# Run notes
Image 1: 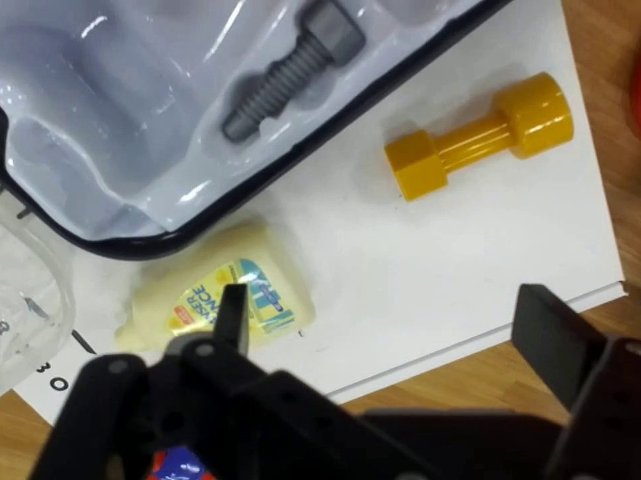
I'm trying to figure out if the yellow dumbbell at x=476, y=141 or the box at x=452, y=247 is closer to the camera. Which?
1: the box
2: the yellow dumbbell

2

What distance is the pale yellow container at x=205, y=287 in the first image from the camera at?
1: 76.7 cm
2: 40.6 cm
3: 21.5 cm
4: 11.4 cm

3

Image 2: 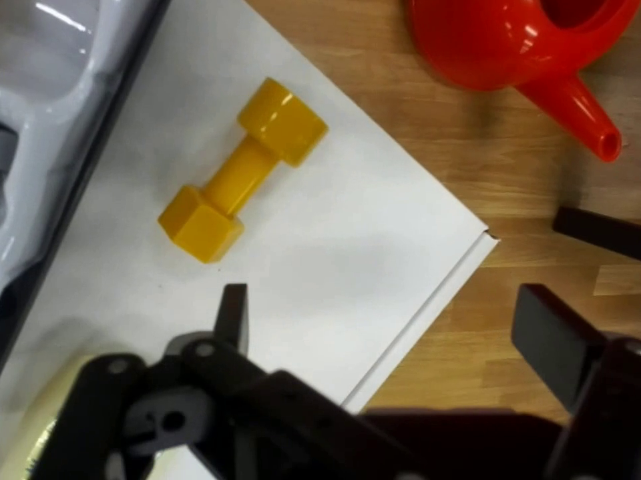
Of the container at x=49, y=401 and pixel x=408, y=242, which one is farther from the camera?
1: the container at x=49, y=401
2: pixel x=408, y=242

2

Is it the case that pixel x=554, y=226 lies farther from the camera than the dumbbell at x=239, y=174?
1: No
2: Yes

2

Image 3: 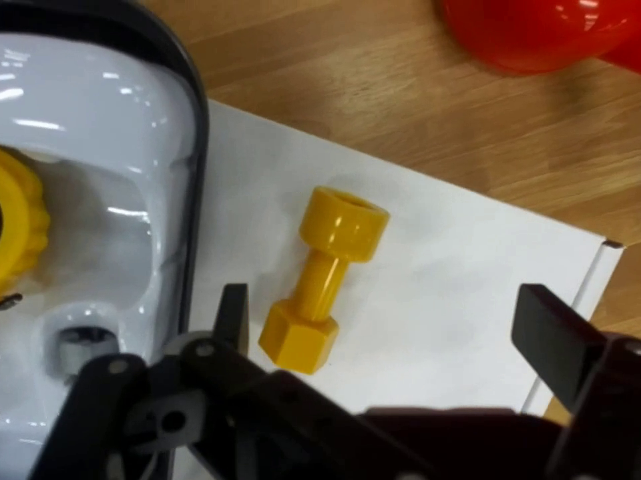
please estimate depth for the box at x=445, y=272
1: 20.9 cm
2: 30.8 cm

1

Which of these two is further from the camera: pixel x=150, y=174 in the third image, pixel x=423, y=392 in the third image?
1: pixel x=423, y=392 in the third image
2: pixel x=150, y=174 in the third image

1

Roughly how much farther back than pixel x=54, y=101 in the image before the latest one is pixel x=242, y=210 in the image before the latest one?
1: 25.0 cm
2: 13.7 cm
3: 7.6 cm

3

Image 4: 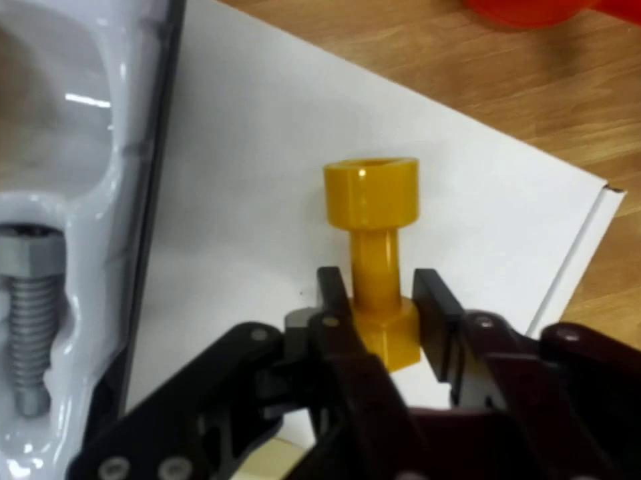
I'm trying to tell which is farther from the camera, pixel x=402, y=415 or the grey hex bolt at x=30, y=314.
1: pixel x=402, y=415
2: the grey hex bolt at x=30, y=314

2

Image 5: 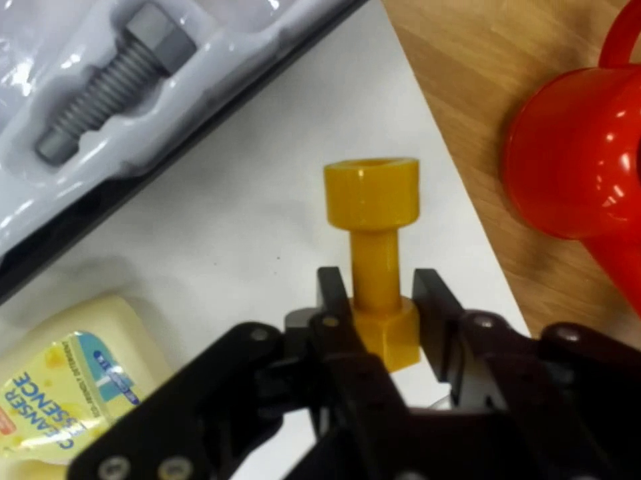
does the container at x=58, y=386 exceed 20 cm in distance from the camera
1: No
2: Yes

1

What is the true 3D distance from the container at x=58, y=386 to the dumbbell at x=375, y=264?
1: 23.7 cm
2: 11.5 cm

2

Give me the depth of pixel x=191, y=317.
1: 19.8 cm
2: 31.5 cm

1

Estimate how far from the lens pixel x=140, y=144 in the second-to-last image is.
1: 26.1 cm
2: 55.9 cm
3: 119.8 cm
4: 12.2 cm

4

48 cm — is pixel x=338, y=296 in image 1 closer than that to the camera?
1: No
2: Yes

2

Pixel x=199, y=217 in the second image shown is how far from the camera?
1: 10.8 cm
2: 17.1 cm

2

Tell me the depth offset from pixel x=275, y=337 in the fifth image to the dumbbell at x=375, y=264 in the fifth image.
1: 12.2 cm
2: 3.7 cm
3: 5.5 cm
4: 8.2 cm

2

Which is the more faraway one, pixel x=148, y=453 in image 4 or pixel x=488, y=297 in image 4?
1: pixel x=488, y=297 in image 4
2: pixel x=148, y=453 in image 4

1

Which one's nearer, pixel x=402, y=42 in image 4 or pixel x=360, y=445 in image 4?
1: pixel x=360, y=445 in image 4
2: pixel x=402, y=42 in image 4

1

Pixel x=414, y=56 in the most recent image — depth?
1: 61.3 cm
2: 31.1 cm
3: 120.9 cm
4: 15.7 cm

2

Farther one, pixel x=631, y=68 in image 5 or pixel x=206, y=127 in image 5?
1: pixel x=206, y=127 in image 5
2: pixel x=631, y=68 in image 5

2

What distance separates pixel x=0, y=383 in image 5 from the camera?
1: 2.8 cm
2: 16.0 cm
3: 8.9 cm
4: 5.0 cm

2

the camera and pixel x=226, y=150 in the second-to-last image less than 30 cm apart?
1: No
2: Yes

2

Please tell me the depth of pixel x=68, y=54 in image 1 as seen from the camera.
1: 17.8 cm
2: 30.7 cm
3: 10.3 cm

1

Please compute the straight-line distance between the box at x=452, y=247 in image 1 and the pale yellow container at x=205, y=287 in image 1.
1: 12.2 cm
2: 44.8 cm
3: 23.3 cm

1

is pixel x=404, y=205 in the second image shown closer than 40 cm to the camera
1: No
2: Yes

2

